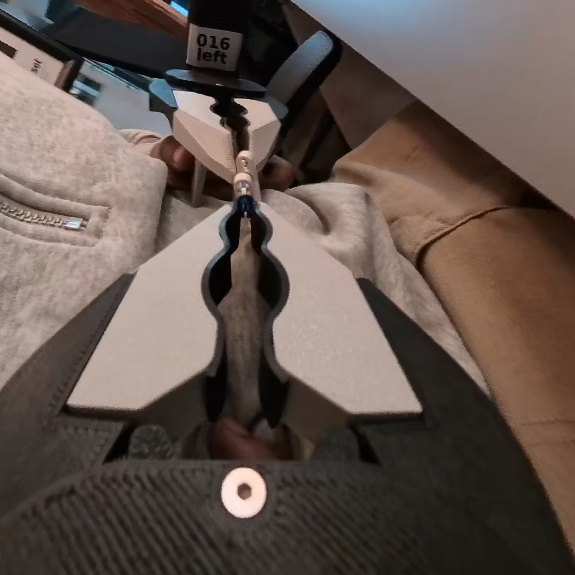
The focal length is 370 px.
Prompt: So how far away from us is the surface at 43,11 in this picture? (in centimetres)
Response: 411.7 centimetres

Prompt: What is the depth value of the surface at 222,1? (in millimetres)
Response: 218 millimetres

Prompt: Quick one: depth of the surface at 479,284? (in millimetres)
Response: 165 millimetres

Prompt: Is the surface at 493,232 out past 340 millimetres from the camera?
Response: no

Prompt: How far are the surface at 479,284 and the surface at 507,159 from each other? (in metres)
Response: 0.051 metres

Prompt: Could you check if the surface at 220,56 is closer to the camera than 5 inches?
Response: no

